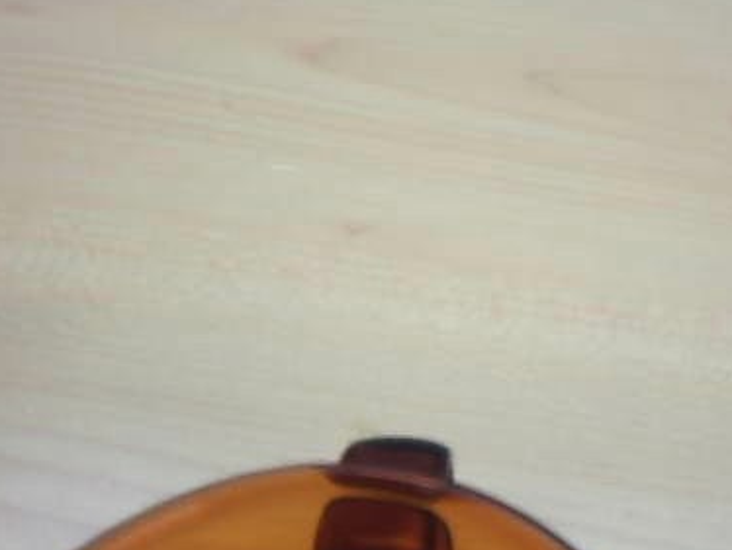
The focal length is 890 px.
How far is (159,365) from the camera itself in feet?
0.605

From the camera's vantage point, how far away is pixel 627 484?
163mm

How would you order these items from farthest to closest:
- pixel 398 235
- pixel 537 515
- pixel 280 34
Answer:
pixel 280 34 > pixel 398 235 > pixel 537 515

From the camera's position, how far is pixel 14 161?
235 millimetres

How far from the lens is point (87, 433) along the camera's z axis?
17.1 cm

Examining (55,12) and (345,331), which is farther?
(55,12)

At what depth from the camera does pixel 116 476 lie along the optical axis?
6.45 inches

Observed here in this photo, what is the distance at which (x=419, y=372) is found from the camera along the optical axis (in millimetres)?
183

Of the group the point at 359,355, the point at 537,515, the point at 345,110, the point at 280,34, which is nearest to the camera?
the point at 537,515

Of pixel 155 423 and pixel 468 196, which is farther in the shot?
pixel 468 196

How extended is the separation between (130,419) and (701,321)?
0.407 feet

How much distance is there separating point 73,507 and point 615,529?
96 mm

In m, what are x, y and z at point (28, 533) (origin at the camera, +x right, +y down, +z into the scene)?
(-0.058, 0.044, 0.155)

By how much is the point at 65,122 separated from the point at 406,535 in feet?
0.631

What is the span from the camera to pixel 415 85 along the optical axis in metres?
0.267

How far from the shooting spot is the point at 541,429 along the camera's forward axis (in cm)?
17.2

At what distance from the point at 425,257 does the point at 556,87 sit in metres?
0.089

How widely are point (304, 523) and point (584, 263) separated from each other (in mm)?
136

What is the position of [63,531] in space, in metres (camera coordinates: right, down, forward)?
(-0.052, 0.044, 0.155)

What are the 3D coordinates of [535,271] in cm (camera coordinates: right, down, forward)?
(4.0, -0.1, 20.8)

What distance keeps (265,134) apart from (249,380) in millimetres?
88

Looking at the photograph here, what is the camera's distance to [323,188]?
0.754ft

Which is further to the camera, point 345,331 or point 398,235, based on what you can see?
point 398,235
